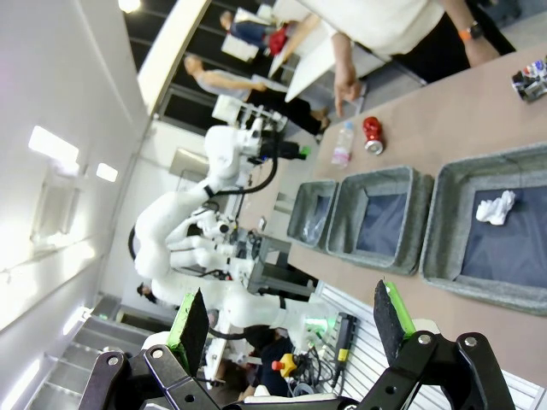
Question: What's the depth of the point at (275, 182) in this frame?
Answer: 2115 millimeters.

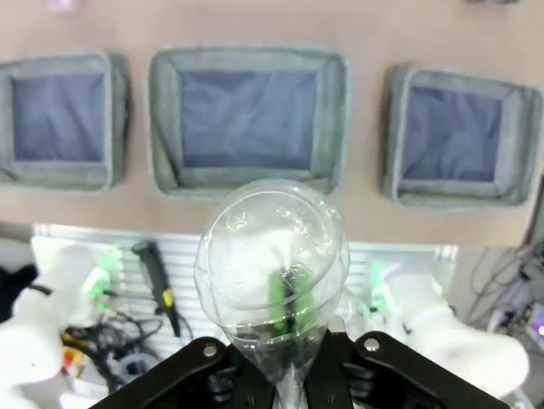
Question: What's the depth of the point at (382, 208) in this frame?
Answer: 626 millimeters.

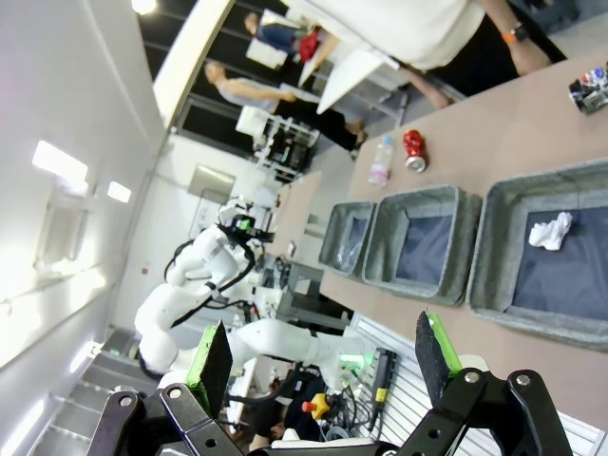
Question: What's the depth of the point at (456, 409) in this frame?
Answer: 83 millimeters.

